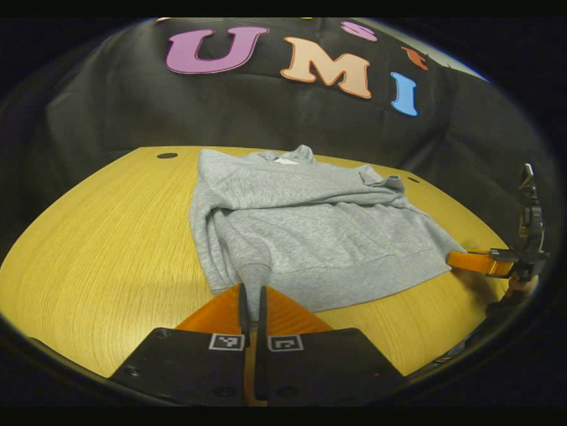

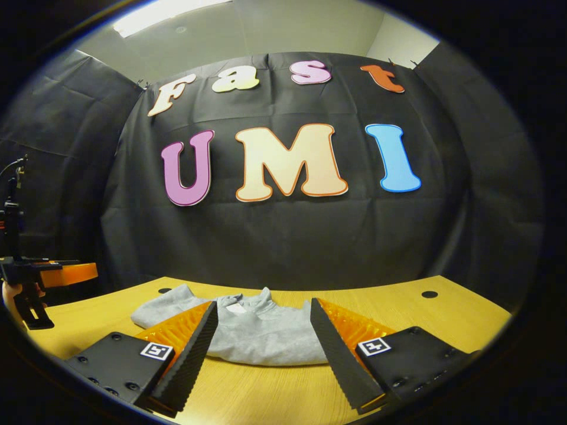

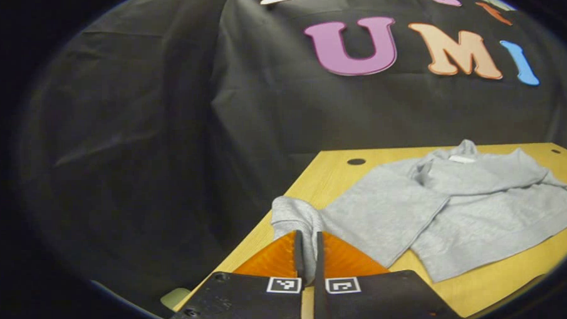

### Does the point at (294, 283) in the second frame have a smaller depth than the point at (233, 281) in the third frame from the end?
No.

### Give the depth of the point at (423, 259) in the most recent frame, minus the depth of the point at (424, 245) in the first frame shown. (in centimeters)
-7.6

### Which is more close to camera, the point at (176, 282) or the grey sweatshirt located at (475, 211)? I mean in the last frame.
grey sweatshirt located at (475, 211)

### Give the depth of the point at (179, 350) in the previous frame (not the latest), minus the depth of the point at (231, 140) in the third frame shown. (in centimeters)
-68.1

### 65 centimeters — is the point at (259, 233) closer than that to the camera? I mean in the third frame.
Yes.

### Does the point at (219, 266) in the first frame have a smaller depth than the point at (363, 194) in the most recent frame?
Yes.

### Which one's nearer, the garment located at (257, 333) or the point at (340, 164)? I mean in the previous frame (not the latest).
garment located at (257, 333)

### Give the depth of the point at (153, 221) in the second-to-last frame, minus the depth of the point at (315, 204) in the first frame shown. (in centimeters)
37.0

